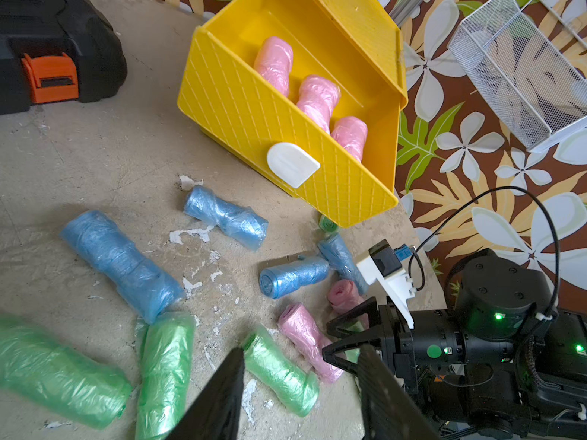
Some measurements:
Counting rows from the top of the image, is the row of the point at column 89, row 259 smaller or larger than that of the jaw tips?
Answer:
Smaller
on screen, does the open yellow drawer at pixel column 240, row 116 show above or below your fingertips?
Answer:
Above
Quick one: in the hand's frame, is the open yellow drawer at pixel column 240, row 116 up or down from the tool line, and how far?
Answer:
Up 68 mm
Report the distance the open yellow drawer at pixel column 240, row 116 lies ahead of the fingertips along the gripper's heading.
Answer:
Roughly 134 mm
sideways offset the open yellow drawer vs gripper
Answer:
Left 47 mm
